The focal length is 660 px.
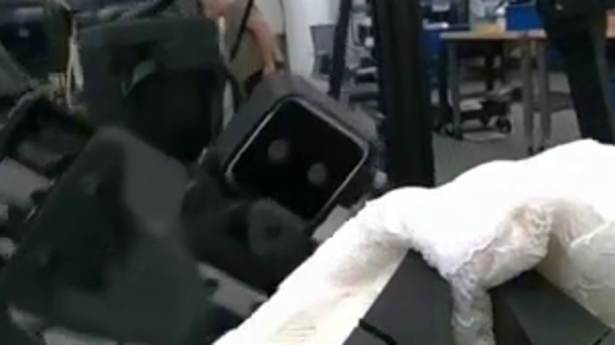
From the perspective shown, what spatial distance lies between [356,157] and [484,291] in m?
0.181

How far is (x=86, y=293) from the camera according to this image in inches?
8.64

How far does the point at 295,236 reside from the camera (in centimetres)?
25.3

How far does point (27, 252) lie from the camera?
213 millimetres

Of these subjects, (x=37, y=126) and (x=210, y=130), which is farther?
(x=210, y=130)

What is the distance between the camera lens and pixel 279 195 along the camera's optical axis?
0.264 metres

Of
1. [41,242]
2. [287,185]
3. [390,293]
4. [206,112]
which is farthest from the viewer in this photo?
[206,112]

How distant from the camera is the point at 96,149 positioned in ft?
0.715

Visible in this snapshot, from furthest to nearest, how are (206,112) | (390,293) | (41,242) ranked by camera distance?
(206,112)
(41,242)
(390,293)

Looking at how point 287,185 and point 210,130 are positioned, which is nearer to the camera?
point 287,185

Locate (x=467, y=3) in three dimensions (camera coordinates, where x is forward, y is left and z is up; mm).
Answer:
(5556, -1400, 1477)

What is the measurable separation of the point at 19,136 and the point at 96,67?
0.239ft

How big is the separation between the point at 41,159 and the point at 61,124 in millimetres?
13

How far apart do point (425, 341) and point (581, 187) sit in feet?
0.137

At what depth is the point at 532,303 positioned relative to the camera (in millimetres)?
79

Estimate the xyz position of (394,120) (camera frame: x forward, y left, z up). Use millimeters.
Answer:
(566, -77, 45)

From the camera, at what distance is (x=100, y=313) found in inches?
8.69

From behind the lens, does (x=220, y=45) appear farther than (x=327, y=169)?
Yes

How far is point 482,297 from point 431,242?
0.011 metres

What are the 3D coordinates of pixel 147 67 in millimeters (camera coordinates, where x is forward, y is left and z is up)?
(299, 69, 46)

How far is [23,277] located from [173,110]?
0.111 meters

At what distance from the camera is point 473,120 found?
19.197 feet

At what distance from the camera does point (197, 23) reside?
31.0 centimetres
